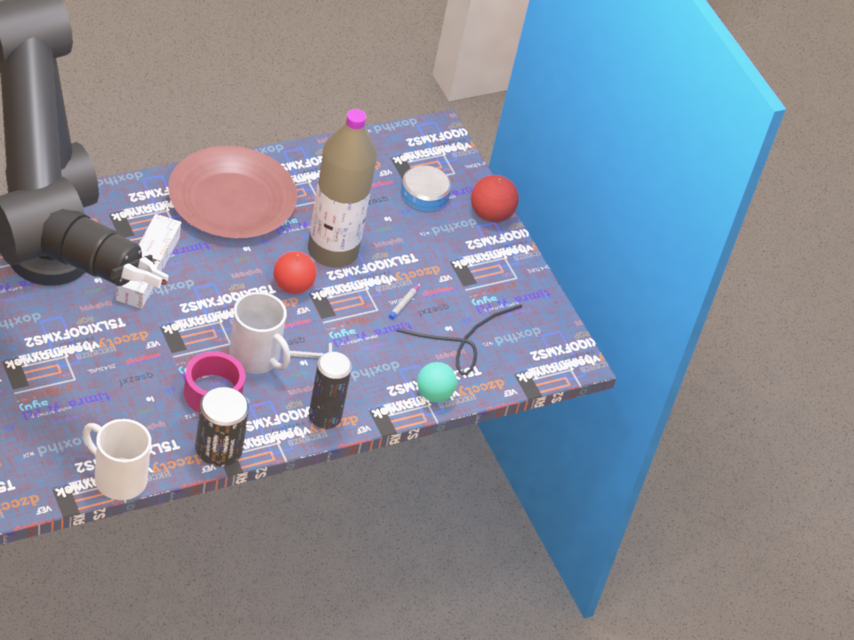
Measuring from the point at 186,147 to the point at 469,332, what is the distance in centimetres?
147.5

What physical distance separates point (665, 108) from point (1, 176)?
1.813 meters

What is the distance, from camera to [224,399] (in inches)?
127.23

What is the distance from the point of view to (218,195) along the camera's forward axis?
3.660m

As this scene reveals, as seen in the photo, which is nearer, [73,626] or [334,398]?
[334,398]

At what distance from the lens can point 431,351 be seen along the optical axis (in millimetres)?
3506

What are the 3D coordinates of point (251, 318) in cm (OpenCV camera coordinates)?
(-28.3, -0.2, 343.4)

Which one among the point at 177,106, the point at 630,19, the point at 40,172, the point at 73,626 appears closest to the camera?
the point at 40,172

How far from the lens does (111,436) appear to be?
3214 mm

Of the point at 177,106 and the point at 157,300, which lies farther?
the point at 177,106

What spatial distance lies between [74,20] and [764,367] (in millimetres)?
1807

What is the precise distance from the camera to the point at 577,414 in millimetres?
3964

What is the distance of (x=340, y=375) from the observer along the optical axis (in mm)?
3268

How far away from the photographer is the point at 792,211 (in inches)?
196.20

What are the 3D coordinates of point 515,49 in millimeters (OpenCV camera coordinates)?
(208, -635, 5005)

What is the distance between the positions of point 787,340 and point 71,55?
1.768 meters

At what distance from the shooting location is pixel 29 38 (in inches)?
127.14

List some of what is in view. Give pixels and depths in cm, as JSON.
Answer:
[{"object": "mug", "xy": [259, 333], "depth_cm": 334.3}]
